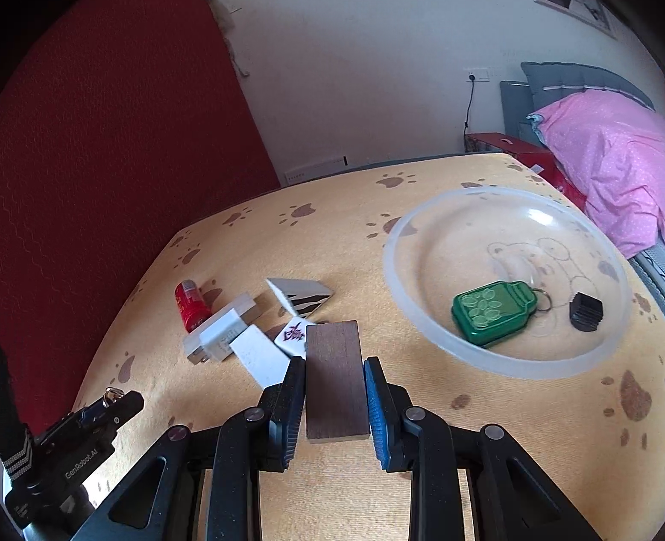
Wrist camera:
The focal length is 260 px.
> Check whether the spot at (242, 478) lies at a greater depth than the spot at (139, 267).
no
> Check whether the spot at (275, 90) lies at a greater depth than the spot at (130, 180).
yes
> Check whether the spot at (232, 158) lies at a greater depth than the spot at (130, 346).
yes
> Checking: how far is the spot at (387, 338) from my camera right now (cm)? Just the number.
18.8
